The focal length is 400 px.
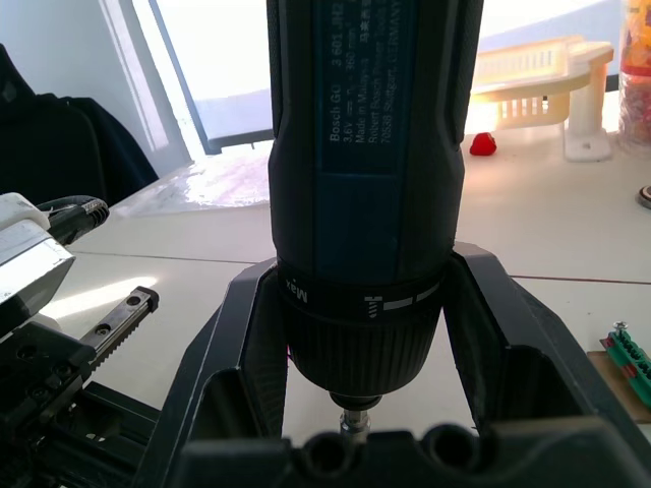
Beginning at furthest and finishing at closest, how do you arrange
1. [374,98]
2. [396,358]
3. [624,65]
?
[624,65] → [396,358] → [374,98]

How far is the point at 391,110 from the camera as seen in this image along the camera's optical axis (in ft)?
0.205

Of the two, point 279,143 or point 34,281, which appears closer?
point 279,143

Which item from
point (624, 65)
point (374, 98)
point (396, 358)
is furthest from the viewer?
point (624, 65)

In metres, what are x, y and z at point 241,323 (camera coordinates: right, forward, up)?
(-0.015, 0.070, -0.014)

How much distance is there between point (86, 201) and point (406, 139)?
13.3cm

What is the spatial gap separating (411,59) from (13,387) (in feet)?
0.516

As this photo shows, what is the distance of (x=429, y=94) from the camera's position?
0.062 meters

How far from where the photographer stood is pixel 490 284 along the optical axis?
72mm

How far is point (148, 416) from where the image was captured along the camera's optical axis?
147mm

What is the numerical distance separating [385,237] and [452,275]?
22 mm

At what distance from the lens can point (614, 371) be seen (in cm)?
21.9

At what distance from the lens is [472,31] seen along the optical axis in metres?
0.063

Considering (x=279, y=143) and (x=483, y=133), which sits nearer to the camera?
(x=279, y=143)

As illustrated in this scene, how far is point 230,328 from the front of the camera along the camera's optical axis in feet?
0.228

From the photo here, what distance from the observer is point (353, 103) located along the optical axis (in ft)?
0.206

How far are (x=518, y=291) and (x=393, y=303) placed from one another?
0.074ft

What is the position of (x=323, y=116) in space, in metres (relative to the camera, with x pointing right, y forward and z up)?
(-0.001, 0.064, 0.021)

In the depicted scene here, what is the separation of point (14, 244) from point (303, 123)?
0.098 metres

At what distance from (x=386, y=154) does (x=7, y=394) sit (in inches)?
5.76

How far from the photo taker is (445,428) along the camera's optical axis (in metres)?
0.057

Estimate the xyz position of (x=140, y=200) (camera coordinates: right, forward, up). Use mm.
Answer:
(-337, 707, 79)
